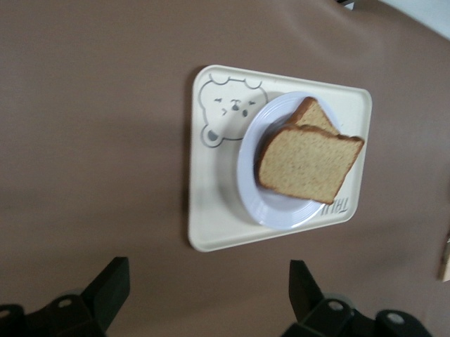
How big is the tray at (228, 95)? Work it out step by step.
Actual span ~ 27.2 cm
Opposite edges: (277, 236), (282, 76)
Span in the image = sqrt((282 - 277)**2 + (236 - 76)**2) = 160 px
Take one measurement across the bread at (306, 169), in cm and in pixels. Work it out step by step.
Actual span ~ 11.2 cm
Opposite edges: (299, 197), (317, 127)
Span in the image = sqrt((317 - 299)**2 + (197 - 127)**2) = 72 px
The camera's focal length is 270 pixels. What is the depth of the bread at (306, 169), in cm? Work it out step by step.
Depth = focal length * actual span / span in the image = 270 * 11.2 / 72 = 42.0 cm
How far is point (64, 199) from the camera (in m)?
0.312
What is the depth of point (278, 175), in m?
0.406
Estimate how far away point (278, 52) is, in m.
0.422
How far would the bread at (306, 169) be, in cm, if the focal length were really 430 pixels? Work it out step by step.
Depth = focal length * actual span / span in the image = 430 * 11.2 / 72 = 66.9 cm
